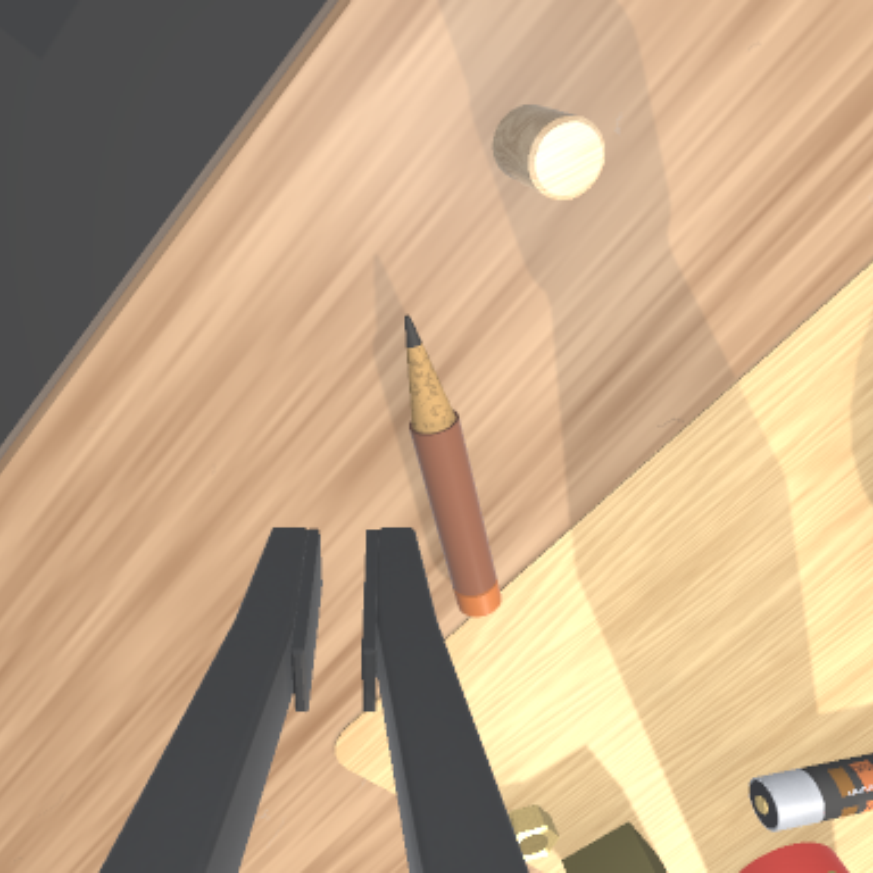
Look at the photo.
How far does the cylinder lie from the point of view of this shot, in mm?
=> approx. 171 millimetres
How far are the fingers' ends from the battery, in mm?
=> approx. 322 millimetres
How far away from the fingertips is the marker, in mm?
=> approx. 124 millimetres
How far is the nut from the fingertips, broken down into sideways, up-down and forward-back, in mm?
=> right: 66 millimetres; down: 225 millimetres; forward: 112 millimetres
Which horizontal and vertical shift centers the end effector on the cylinder, in mm?
=> right: 40 millimetres; up: 33 millimetres
hmm, pixel [853, 667]... left of my hand or right?
=> right
How far in front of the tool tip does pixel [853, 667] sit along the gripper's pointing direction, ignoring sideways offset, in mm?
=> approx. 149 millimetres
